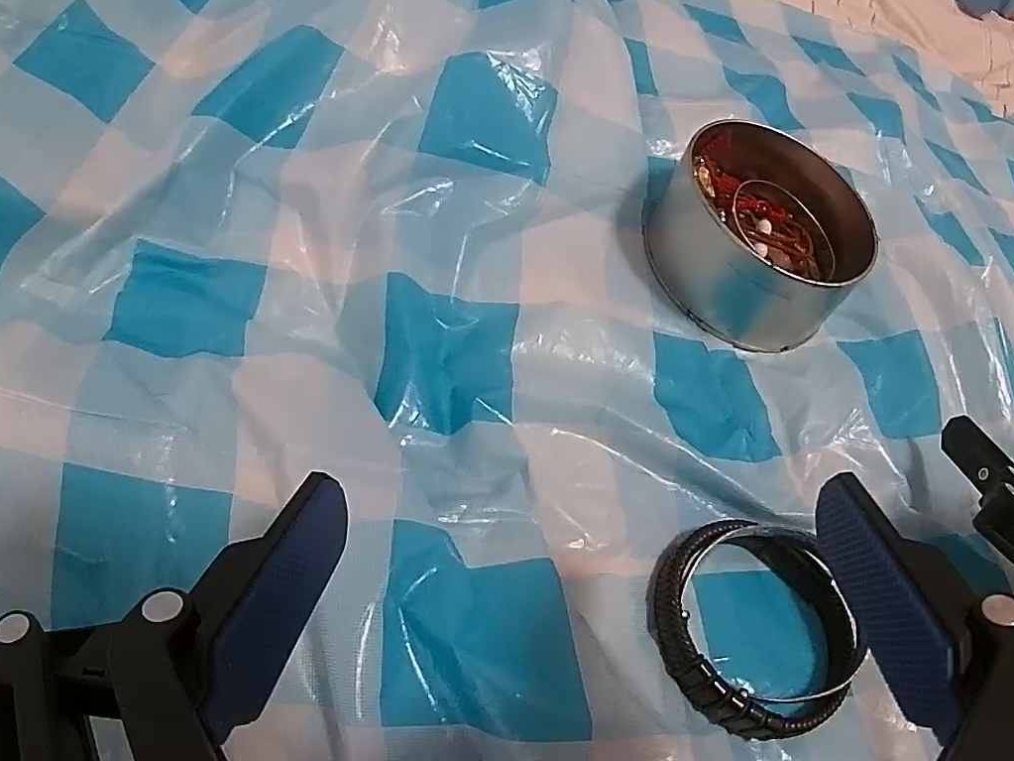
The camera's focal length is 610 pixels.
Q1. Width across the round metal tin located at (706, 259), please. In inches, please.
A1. around 3.4 inches

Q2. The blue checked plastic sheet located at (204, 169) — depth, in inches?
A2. around 7.7 inches

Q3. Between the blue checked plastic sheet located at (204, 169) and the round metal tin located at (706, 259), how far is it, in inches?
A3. around 7.8 inches

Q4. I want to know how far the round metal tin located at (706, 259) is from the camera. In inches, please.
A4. around 9.3 inches

